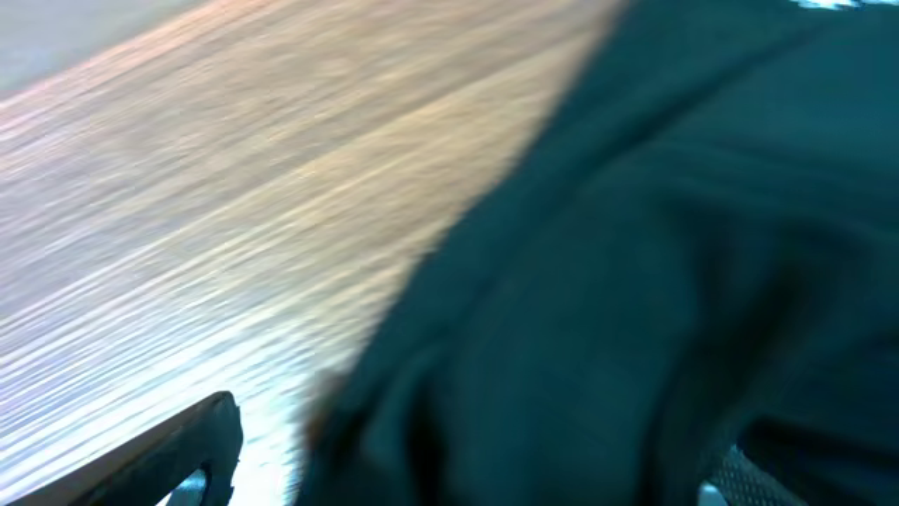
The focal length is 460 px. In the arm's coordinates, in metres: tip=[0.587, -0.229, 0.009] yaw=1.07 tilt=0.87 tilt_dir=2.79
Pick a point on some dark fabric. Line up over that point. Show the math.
Dark fabric: at (632, 316)
Going straight down, the gripper lands at: (457, 419)
Offset right in the image ~ 0.044 m
Offset up in the image ~ 0.025 m
Image right, in the arm's axes = (cos(yaw), sin(yaw)) = (cos(1.07), sin(1.07)) = (0.480, 0.877)
Image up, in the arm's axes = (-sin(yaw), cos(yaw)) = (-0.877, 0.480)
Move = offset right * image right + offset up * image up = 0.044 * (0.480, 0.877) + 0.025 * (-0.877, 0.480) = (-0.001, 0.051) m
Target = tip + move = (0.587, -0.229) + (-0.001, 0.051) = (0.586, -0.178) m
Distance to move = sqrt((-0.001)**2 + 0.051**2) = 0.051 m
Lined up to begin with (within 0.02 m)? 0.051 >= 0.02, so no
